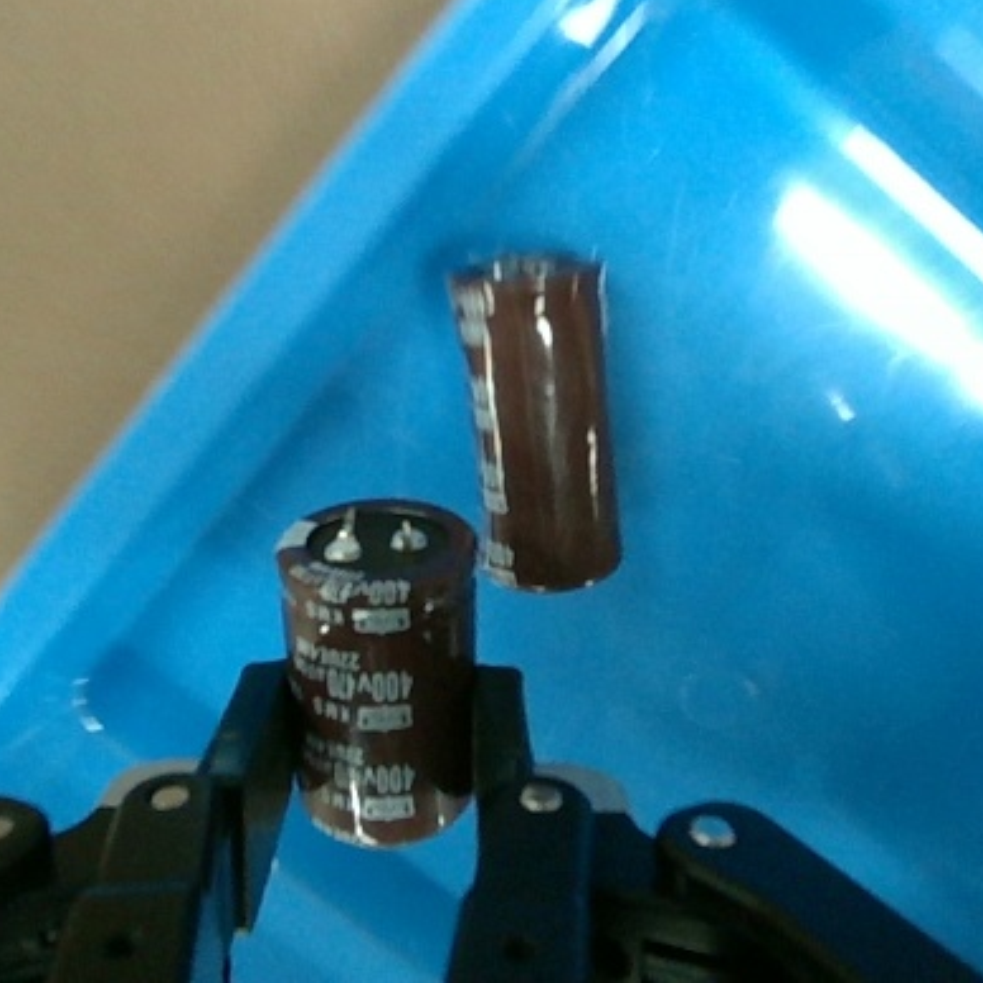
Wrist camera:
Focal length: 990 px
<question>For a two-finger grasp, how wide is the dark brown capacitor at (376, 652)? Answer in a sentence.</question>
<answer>Edge to edge, the dark brown capacitor at (376, 652) spans 2.7 centimetres.</answer>
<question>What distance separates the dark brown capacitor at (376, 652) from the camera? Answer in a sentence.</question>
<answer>The dark brown capacitor at (376, 652) sits 13.2 centimetres from the camera.</answer>
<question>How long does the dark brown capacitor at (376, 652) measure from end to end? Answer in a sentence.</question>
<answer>Physically, the dark brown capacitor at (376, 652) is about 5.0 centimetres in length.</answer>
